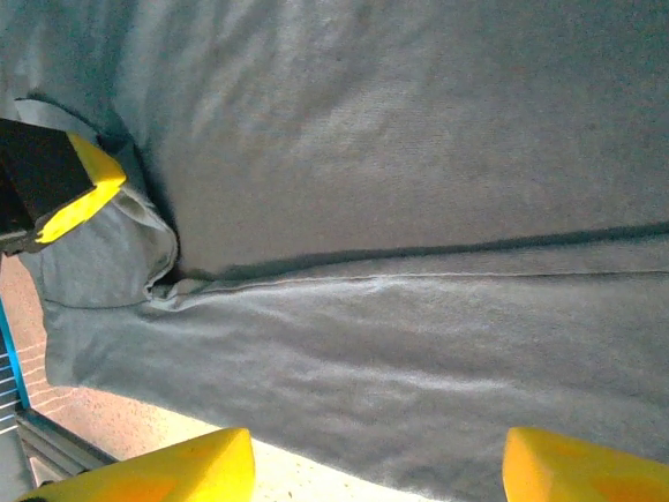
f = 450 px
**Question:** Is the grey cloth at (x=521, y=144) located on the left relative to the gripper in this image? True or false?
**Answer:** False

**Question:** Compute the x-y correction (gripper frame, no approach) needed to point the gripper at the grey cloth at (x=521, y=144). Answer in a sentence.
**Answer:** The in-plane displacement from the gripper axis to the grey cloth at (x=521, y=144) amounts to 0.055 meters to the right and 0.043 meters up.

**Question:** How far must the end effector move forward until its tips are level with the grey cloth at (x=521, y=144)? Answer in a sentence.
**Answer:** The along-axis distance from the fingertips to the grey cloth at (x=521, y=144) works out to 0.108 meters.

